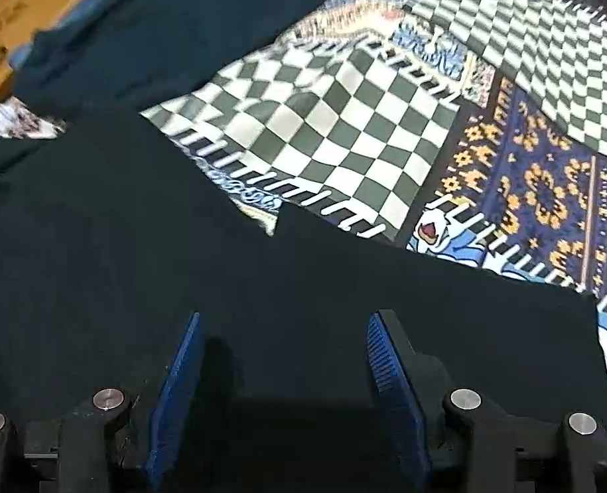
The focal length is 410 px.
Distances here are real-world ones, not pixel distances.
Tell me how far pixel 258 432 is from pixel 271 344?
0.099 feet

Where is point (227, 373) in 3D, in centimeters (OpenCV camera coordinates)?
(-2.4, 4.2, 12.8)

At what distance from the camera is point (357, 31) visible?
23.2 cm

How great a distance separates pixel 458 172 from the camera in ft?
0.685

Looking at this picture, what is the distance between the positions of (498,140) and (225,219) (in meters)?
0.163

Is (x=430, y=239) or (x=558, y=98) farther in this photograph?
(x=558, y=98)

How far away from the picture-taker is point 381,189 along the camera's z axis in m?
0.197

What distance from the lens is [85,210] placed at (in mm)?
159

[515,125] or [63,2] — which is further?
[63,2]

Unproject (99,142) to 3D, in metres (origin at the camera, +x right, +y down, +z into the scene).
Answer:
(-0.102, -0.051, 0.182)

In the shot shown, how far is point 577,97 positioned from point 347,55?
209 mm

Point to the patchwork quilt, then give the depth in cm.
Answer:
(594, 127), 25.5 cm

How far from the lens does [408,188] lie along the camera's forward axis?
7.91 inches

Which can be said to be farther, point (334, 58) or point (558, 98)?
point (558, 98)

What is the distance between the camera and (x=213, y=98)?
0.229 meters

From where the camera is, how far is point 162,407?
7.6cm

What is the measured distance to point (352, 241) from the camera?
6.52 inches

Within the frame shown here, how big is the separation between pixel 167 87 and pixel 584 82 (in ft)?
1.122
